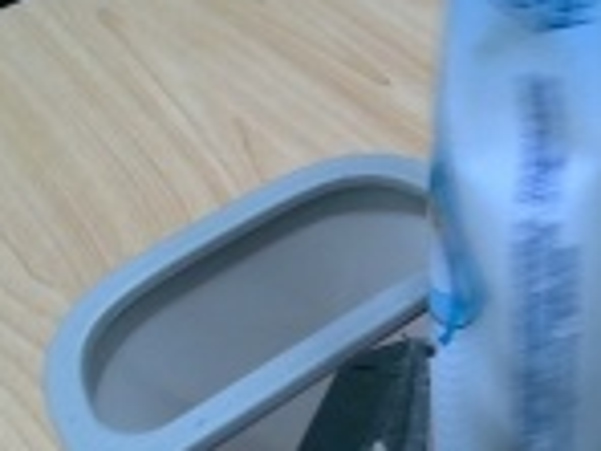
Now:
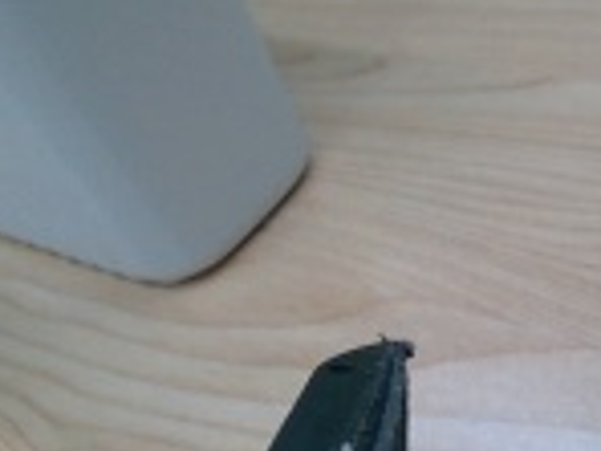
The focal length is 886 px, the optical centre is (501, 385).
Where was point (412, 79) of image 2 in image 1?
out of view
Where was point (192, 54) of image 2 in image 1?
out of view
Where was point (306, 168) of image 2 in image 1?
out of view
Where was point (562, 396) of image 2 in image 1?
out of view
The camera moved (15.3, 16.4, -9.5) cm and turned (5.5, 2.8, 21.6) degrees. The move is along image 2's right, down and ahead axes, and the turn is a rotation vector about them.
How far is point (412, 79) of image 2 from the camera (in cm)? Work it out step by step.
Match in image 1: out of view, so can't triangulate
Depth by eye ≈ 29.4 cm
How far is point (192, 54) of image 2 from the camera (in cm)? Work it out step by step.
Match in image 1: out of view, so can't triangulate
Depth by eye ≈ 21.9 cm
